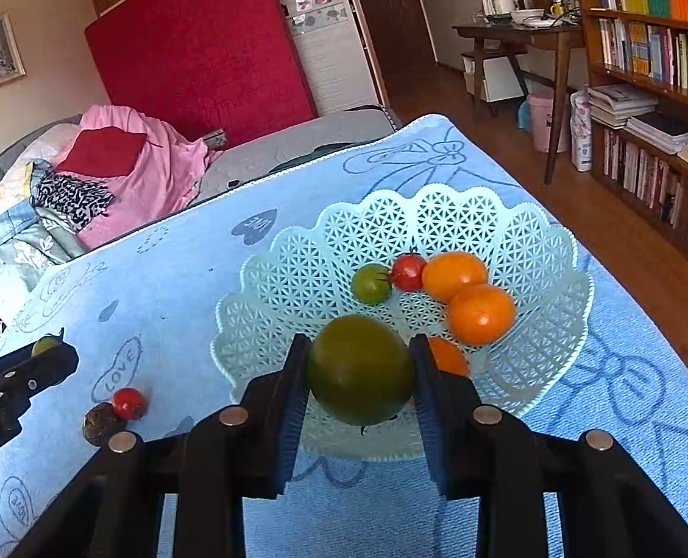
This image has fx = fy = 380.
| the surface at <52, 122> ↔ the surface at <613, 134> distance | 11 ft |
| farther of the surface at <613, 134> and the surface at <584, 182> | the surface at <584, 182> |
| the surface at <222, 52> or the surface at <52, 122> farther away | the surface at <222, 52> |
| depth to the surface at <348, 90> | 10 ft |
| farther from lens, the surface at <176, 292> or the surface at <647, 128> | the surface at <647, 128> |
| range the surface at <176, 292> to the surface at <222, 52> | 10 ft |
